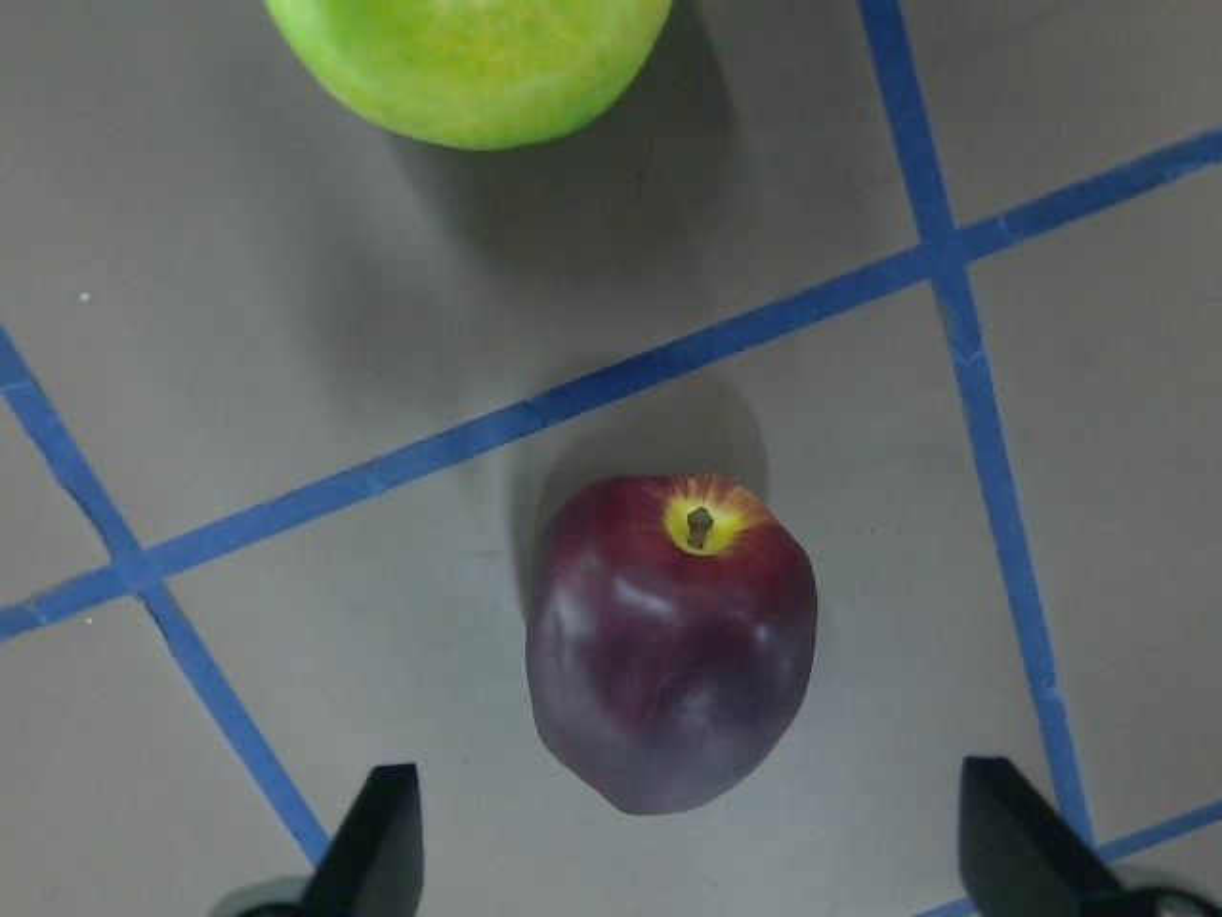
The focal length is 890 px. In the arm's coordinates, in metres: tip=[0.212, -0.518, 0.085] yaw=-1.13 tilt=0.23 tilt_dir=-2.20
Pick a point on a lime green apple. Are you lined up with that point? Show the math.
Lime green apple: pixel (468, 75)
Where the gripper would land: (646, 644)
Offset right in the image ≈ -0.032 m
Offset up in the image ≈ 0.121 m
Image right, in the arm's axes = (cos(yaw), sin(yaw)) = (cos(-1.13), sin(-1.13)) = (0.427, -0.904)
Image up, in the arm's axes = (-sin(yaw), cos(yaw)) = (0.904, 0.427)
Move = offset right × image right + offset up × image up = -0.032 × (0.427, -0.904) + 0.121 × (0.904, 0.427) = (0.096, 0.081) m
New position = tip + move = (0.212, -0.518) + (0.096, 0.081) = (0.308, -0.437) m
Distance to move = √(0.096² + 0.081²) = 0.126 m
Lined up (within 0.02 m)? 0.126 ≥ 0.02, so no
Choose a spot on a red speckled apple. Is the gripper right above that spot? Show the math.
Red speckled apple: pixel (673, 602)
Where the gripper would land: (646, 644)
Offset right in the image ≈ 0.007 m
Offset up in the image ≈ 0.009 m
Image right, in the arm's axes = (cos(yaw), sin(yaw)) = (cos(-1.13), sin(-1.13)) = (0.427, -0.904)
Image up, in the arm's axes = (-sin(yaw), cos(yaw)) = (0.904, 0.427)
Move = offset right × image right + offset up × image up = 0.007 × (0.427, -0.904) + 0.009 × (0.904, 0.427) = (0.011, -0.002) m
New position = tip + move = (0.212, -0.518) + (0.011, -0.002) = (0.223, -0.520) m
Distance to move = √(0.011² + (-0.002)²) = 0.011 m
Lined up (within 0.02 m)? 0.011 < 0.02, so yes
